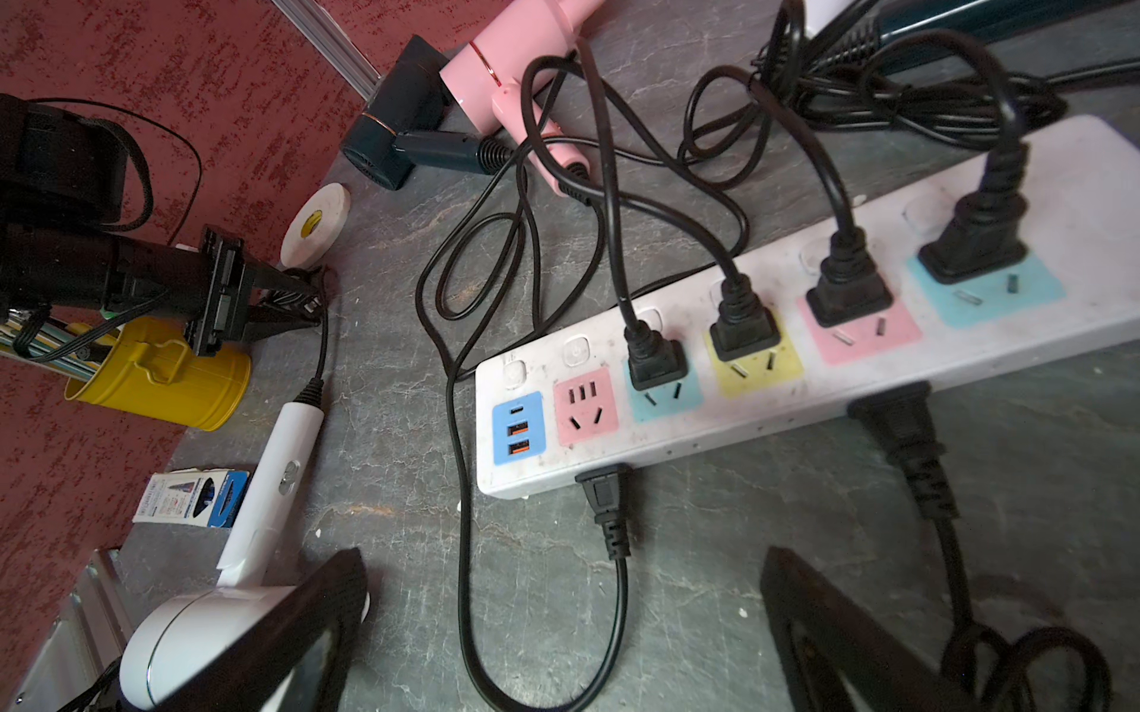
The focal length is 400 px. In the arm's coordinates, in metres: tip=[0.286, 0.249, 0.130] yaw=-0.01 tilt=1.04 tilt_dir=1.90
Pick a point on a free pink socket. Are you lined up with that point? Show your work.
Free pink socket: at (583, 396)
Where the gripper would land, going straight down: (688, 579)
Gap right in the picture ≈ -0.037 m
Gap up in the picture ≈ 0.080 m
Picture right, in the arm's axes = (cos(yaw), sin(yaw)) = (cos(-0.01), sin(-0.01)) = (1.000, -0.010)
Picture up, in the arm's axes = (-sin(yaw), cos(yaw)) = (0.010, 1.000)
Move = gap right × picture right + gap up × picture up = -0.037 × (1.000, -0.010) + 0.080 × (0.010, 1.000) = (-0.036, 0.080) m
Target = tip + move = (0.286, 0.249) + (-0.036, 0.080) = (0.250, 0.329) m
Distance to move = √((-0.036)² + 0.080²) = 0.088 m
Lined up (within 0.02 m)? 0.088 ≥ 0.02, so no
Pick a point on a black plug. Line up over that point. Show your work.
Black plug: at (746, 332)
Where the gripper would land, going straight down: (688, 579)
Gap right in the picture ≈ 0.047 m
Gap up in the picture ≈ 0.085 m
Picture right, in the arm's axes = (cos(yaw), sin(yaw)) = (cos(-0.01), sin(-0.01)) = (1.000, -0.010)
Picture up, in the arm's axes = (-sin(yaw), cos(yaw)) = (0.010, 1.000)
Move = gap right × picture right + gap up × picture up = 0.047 × (1.000, -0.010) + 0.085 × (0.010, 1.000) = (0.048, 0.085) m
Target = tip + move = (0.286, 0.249) + (0.048, 0.085) = (0.334, 0.334) m
Distance to move = √(0.048² + 0.085²) = 0.098 m
Lined up before the move (within 0.02 m)? 0.098 ≥ 0.02, so no
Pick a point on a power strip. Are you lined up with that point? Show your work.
Power strip: at (995, 324)
Where the gripper would land, going straight down: (688, 579)
Gap right in the picture ≈ 0.127 m
Gap up in the picture ≈ 0.076 m
Picture right, in the arm's axes = (cos(yaw), sin(yaw)) = (cos(-0.01), sin(-0.01)) = (1.000, -0.010)
Picture up, in the arm's axes = (-sin(yaw), cos(yaw)) = (0.010, 1.000)
Move = gap right × picture right + gap up × picture up = 0.127 × (1.000, -0.010) + 0.076 × (0.010, 1.000) = (0.128, 0.075) m
Target = tip + move = (0.286, 0.249) + (0.128, 0.075) = (0.414, 0.324) m
Distance to move = √(0.128² + 0.075²) = 0.148 m
Lined up (within 0.02 m)? 0.148 ≥ 0.02, so no
